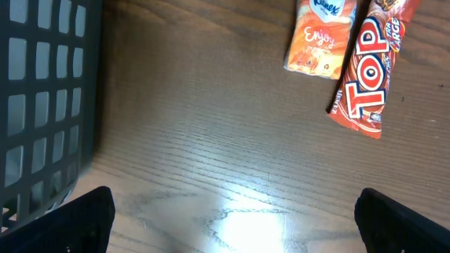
Left or right: which way must the jaws travel to line up with the orange packet seen at (x=326, y=8)? Reply in plain English. Answer: Should be right.
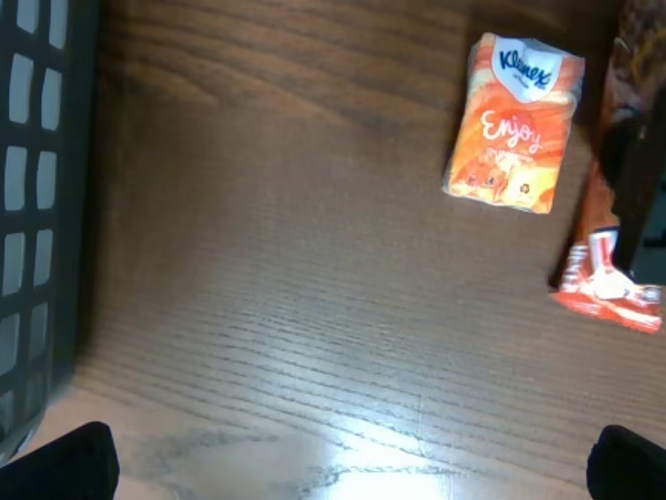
Left or right: which way must the jaws travel to line up with the orange packet seen at (x=524, y=75)? Reply in plain English. Answer: Should be right.
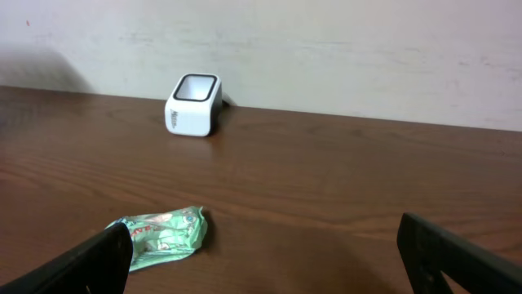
Left or right: which way must the jaws travel to line up with the green packet? Reply in plain English. Answer: Should be left.
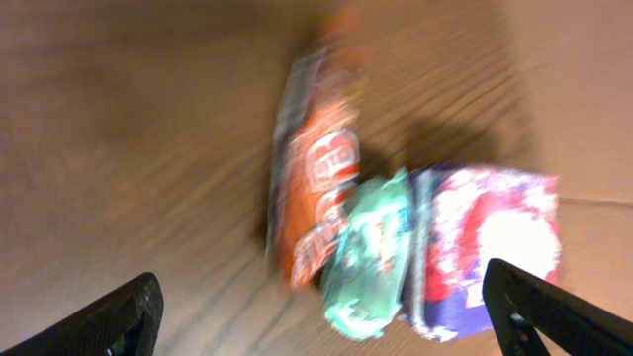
Left or right: which way must the jaws travel to line up with the green packet? Reply in plain English. Answer: Should be right.
